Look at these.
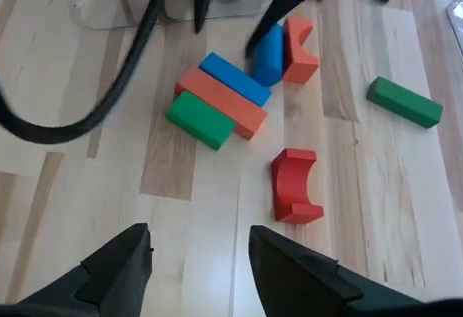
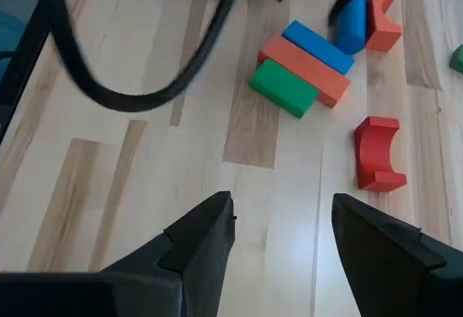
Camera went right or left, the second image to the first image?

right

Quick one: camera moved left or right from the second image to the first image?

right

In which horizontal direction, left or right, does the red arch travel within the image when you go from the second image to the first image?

left

